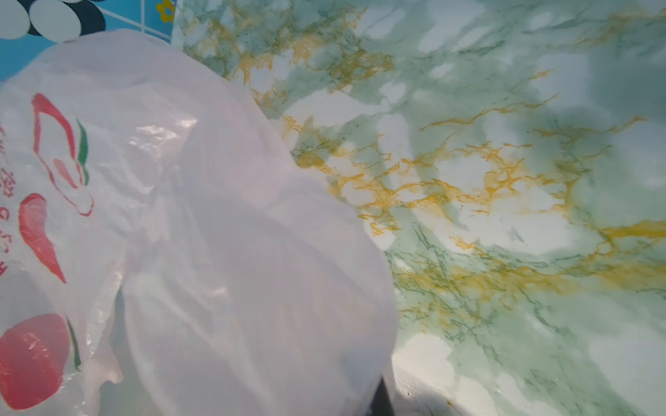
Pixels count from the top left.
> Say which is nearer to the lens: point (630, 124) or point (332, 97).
Point (630, 124).
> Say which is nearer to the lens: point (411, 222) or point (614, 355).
Point (614, 355).
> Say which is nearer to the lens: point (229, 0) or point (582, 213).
Point (582, 213).
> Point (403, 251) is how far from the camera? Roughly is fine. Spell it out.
Twenty-two centimetres.
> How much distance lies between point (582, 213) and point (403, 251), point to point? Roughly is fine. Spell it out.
Eleven centimetres.
